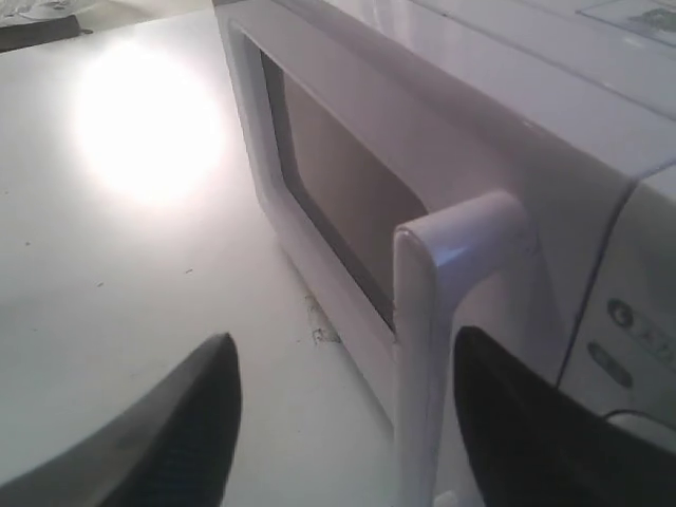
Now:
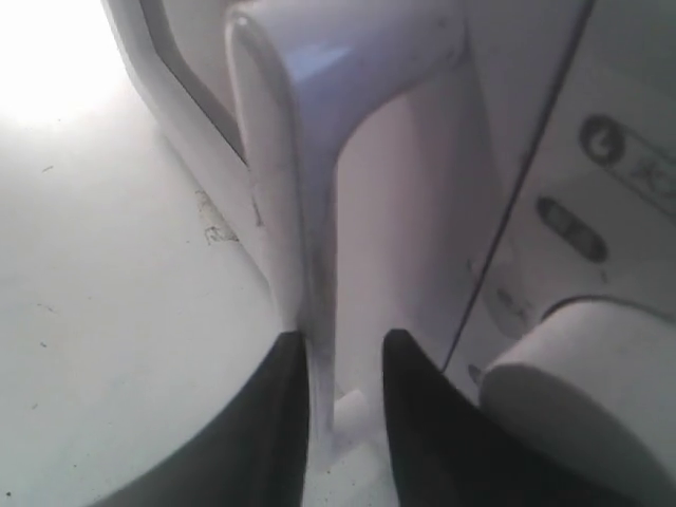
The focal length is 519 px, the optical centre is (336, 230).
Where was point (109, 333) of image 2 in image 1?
hidden
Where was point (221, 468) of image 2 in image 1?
on the gripper
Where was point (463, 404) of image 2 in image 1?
on the gripper
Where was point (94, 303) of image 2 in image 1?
hidden
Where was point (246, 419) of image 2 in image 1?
on the gripper
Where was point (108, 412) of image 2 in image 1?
hidden
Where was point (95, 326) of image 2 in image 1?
hidden
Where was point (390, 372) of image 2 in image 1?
on the gripper
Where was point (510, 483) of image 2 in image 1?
on the gripper
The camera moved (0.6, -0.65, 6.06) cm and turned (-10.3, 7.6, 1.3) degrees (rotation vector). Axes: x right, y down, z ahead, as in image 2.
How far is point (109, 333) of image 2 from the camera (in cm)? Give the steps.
In image 1: hidden, so can't triangulate
Depth by eye: about 29.4 cm
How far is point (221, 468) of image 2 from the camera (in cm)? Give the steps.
In image 1: it moves with the camera, so can't triangulate
Depth by eye: about 6.8 cm
